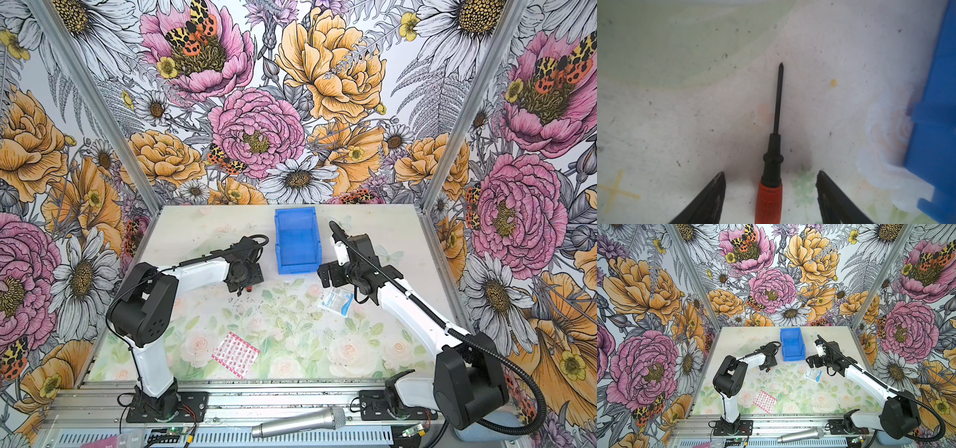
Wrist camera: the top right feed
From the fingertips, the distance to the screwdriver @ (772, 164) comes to 1.4 centimeters.
